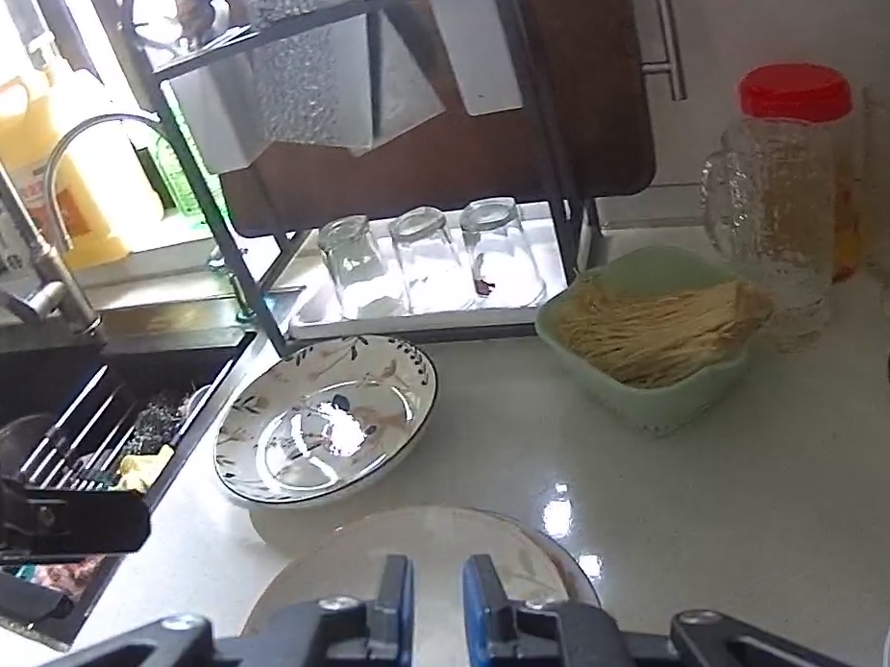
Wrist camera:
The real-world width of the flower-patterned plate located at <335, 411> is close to 18 cm.
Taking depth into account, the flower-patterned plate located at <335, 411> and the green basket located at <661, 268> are 28 cm apart.
